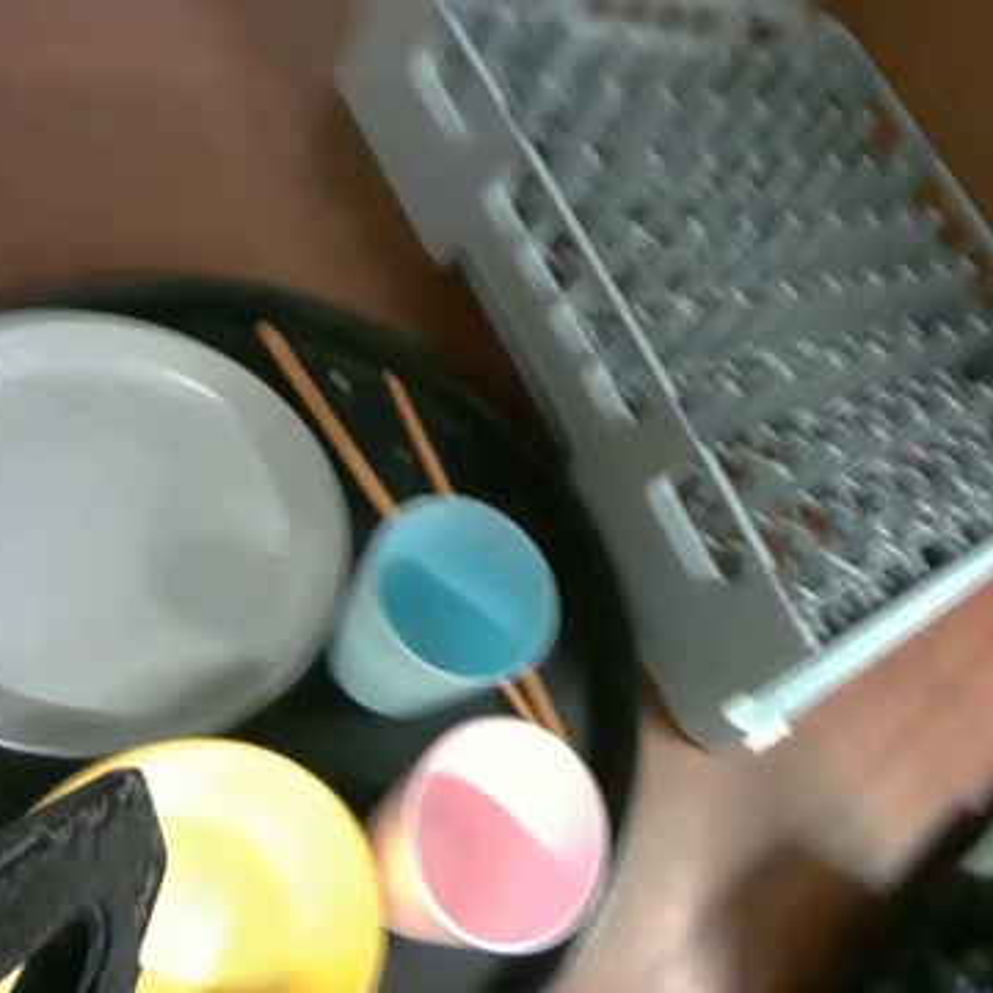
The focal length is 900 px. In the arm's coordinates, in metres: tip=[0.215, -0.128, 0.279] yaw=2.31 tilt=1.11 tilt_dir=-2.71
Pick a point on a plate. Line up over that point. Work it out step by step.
Plate: pixel (67, 511)
Going straight down, the gripper lands at: (152, 985)
Gap right in the picture ≈ -0.076 m
Gap up in the picture ≈ 0.166 m
Picture right, in the arm's axes = (cos(yaw), sin(yaw)) = (cos(2.31), sin(2.31)) = (-0.674, 0.739)
Picture up, in the arm's axes = (-sin(yaw), cos(yaw)) = (-0.739, -0.674)
Move = gap right × picture right + gap up × picture up = -0.076 × (-0.674, 0.739) + 0.166 × (-0.739, -0.674) = (-0.071, -0.168) m
Target = tip + move = (0.215, -0.128) + (-0.071, -0.168) = (0.144, -0.296) m
Distance to move = √((-0.071)² + (-0.168)²) = 0.182 m
Lined up before moving (within 0.02 m)? 0.182 ≥ 0.02, so no
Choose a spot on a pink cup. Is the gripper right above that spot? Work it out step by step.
Pink cup: pixel (492, 828)
Going straight down, the gripper lands at: (152, 985)
Gap right in the picture ≈ 0.104 m
Gap up in the picture ≈ 0.057 m
Picture right, in the arm's axes = (cos(yaw), sin(yaw)) = (cos(2.31), sin(2.31)) = (-0.674, 0.739)
Picture up, in the arm's axes = (-sin(yaw), cos(yaw)) = (-0.739, -0.674)
Move = gap right × picture right + gap up × picture up = 0.104 × (-0.674, 0.739) + 0.057 × (-0.739, -0.674) = (-0.112, 0.038) m
Target = tip + move = (0.215, -0.128) + (-0.112, 0.038) = (0.103, -0.090) m
Distance to move = √((-0.112)² + 0.038²) = 0.118 m
Lined up (within 0.02 m)? 0.118 ≥ 0.02, so no
